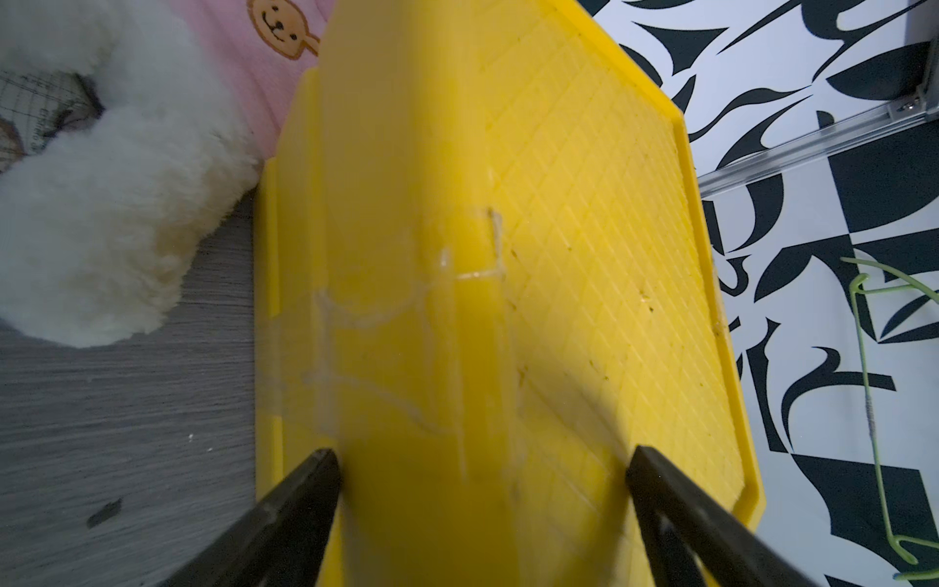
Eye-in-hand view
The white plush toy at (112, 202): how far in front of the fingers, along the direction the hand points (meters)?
About 0.077 m.
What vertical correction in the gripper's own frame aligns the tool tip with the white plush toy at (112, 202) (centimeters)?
5.3 cm up.
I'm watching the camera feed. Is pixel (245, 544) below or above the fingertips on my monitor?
Below.
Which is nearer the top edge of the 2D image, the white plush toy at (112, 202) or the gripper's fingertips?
The white plush toy at (112, 202).
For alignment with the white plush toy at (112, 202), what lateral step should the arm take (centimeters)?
15.7 cm left.
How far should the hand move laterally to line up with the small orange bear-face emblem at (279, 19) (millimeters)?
110 mm left.
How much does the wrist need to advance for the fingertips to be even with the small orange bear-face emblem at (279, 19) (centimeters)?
About 16.0 cm.
